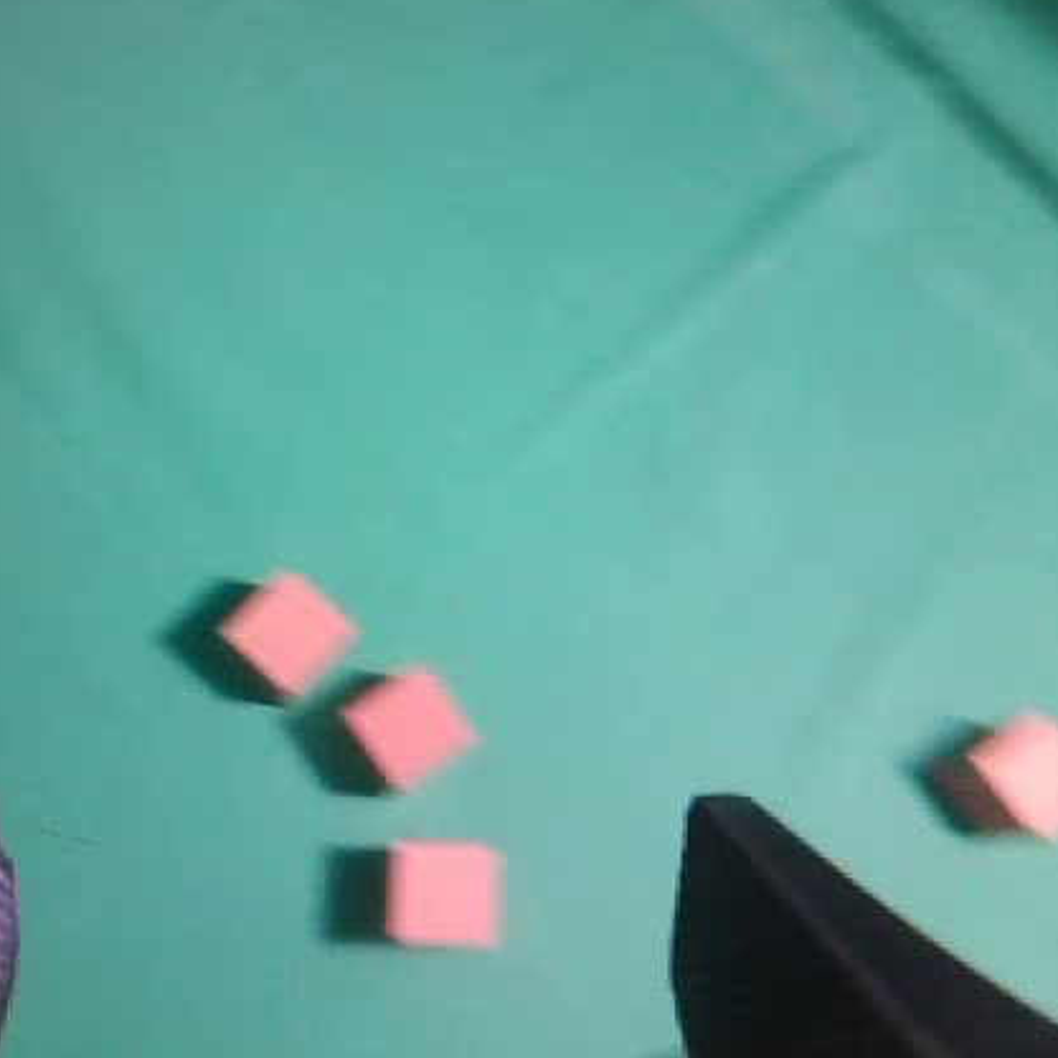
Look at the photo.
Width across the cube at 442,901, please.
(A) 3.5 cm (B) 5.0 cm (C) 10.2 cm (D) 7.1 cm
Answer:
(A) 3.5 cm
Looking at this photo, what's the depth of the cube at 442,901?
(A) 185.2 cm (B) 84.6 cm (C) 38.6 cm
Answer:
(C) 38.6 cm
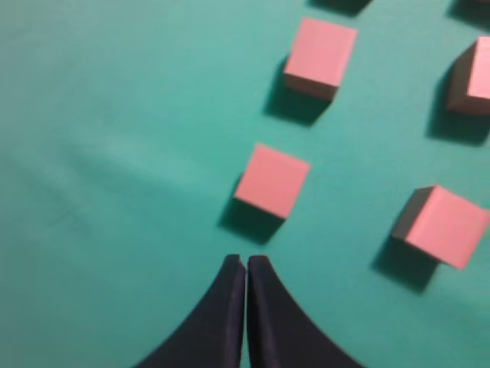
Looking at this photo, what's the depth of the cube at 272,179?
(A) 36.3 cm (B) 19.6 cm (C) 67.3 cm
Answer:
(B) 19.6 cm
